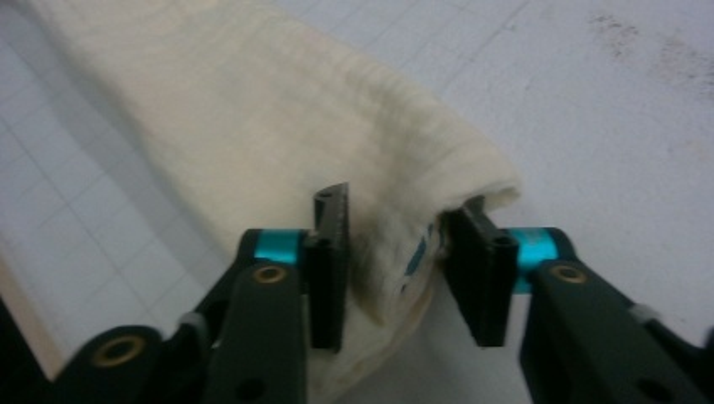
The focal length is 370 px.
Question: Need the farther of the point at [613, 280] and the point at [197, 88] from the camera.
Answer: the point at [197, 88]

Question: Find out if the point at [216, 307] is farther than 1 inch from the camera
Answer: yes

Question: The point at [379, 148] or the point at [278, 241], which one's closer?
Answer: the point at [278, 241]

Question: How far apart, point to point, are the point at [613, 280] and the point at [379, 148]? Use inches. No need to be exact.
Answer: 3 inches

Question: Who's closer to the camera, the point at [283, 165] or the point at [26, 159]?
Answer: the point at [283, 165]

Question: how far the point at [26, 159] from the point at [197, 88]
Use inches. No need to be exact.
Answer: 3 inches

